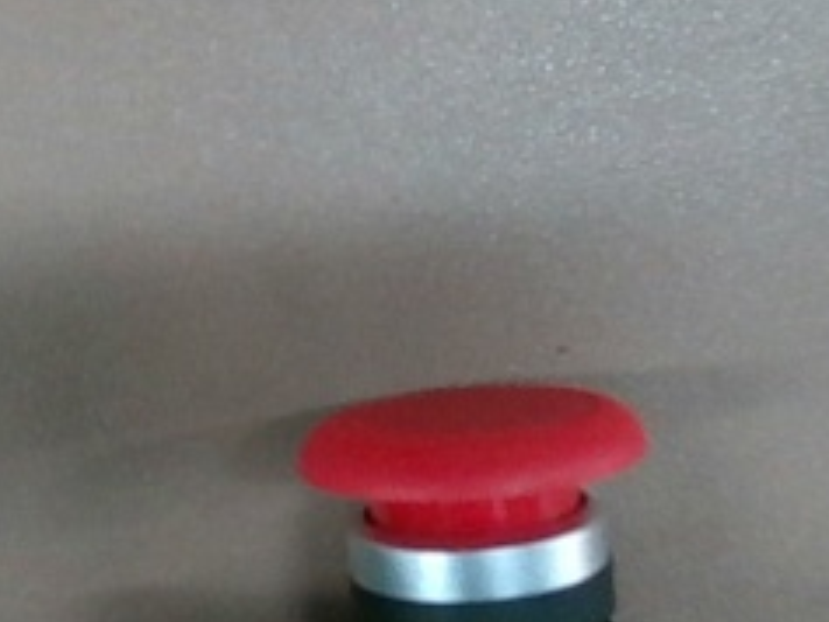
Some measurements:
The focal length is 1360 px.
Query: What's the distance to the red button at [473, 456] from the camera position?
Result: 0.150 metres
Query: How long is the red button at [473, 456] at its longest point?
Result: 0.038 metres
